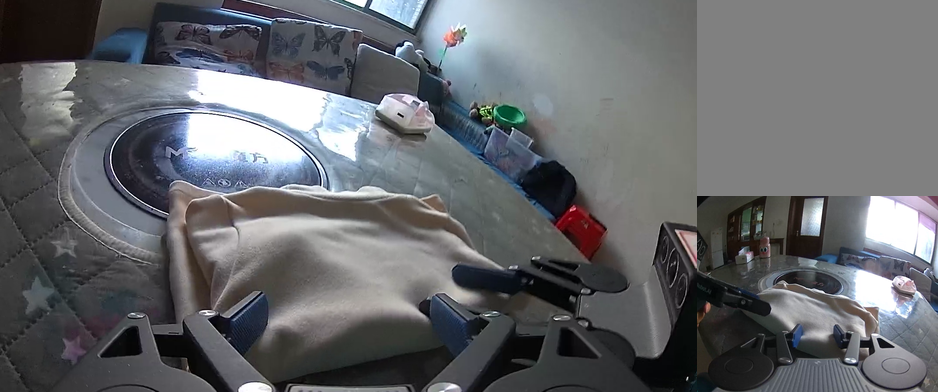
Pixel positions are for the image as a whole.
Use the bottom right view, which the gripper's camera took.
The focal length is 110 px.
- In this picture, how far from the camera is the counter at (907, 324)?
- 221 millimeters
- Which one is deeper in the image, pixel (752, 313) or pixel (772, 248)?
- pixel (772, 248)
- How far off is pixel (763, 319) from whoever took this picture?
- 175 millimeters
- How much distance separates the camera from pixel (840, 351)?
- 124 millimeters
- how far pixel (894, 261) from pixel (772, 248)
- 2477 millimeters
